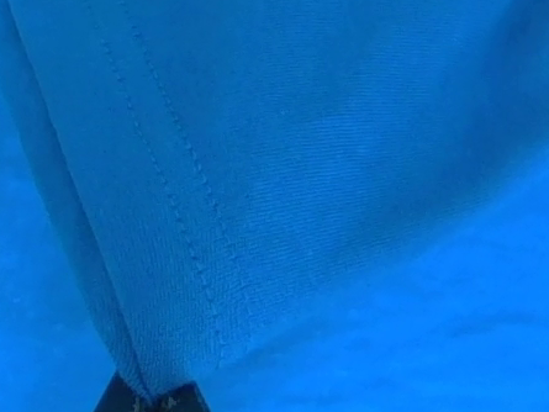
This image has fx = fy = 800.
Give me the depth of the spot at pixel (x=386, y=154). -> Roughly 0.222 m.
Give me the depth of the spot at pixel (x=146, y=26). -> Roughly 0.198 m.
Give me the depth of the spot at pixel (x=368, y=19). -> Roughly 0.214 m.
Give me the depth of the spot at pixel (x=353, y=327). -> Roughly 0.270 m.
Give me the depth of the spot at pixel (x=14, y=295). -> Roughly 0.238 m.
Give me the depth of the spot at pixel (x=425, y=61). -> Roughly 0.224 m.
